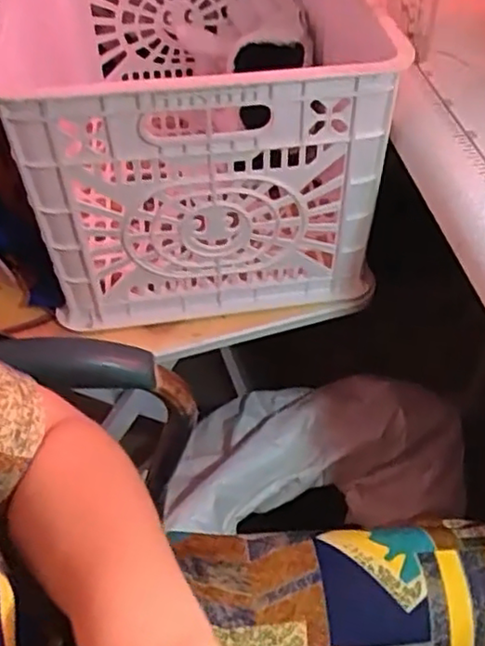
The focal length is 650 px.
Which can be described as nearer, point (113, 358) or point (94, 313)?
point (113, 358)

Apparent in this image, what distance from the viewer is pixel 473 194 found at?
18.74 inches

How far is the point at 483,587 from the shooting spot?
44.3cm

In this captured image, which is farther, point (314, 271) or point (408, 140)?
point (314, 271)

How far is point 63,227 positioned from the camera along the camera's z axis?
1.911 feet

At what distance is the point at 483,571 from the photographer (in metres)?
0.448

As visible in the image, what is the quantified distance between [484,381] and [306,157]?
76.9 centimetres

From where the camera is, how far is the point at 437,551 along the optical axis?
0.461 m

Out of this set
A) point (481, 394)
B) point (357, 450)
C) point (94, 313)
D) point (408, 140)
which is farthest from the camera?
point (481, 394)

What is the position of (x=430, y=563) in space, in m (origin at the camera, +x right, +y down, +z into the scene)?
(0.131, 0.167, 0.455)

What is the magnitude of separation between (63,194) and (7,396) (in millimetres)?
259

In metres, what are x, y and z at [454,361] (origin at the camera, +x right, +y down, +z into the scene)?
(0.393, 0.071, 1.187)

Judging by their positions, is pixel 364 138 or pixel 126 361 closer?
pixel 126 361

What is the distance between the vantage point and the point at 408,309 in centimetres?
118.9

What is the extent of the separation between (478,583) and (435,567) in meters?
0.030

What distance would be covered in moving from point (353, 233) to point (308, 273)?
0.065 metres

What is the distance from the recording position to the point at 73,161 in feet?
1.722

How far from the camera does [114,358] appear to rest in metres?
0.479

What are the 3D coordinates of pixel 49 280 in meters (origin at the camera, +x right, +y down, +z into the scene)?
(-0.212, -0.047, 0.726)

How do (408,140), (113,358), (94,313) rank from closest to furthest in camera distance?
1. (113,358)
2. (408,140)
3. (94,313)

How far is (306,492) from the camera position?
2.654 feet

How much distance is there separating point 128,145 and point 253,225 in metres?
0.147
